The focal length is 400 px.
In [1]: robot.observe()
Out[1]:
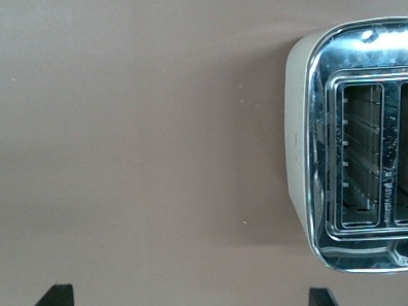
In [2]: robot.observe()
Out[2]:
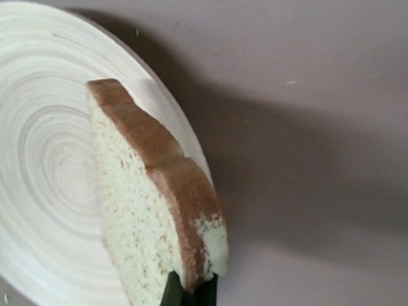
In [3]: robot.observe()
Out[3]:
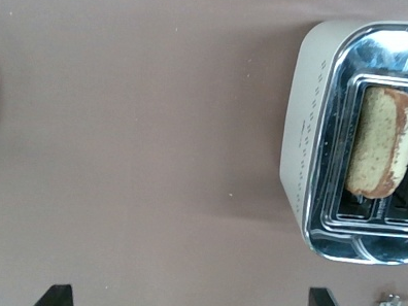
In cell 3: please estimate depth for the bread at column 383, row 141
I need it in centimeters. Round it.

35 centimetres, roughly.

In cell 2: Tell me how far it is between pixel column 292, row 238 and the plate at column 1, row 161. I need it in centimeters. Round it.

About 28 centimetres, straight-line.

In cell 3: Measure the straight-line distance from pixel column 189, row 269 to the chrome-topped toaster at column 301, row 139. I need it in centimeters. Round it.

30 centimetres or so.

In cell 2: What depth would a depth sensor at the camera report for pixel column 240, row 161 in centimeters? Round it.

Maybe 29 centimetres.

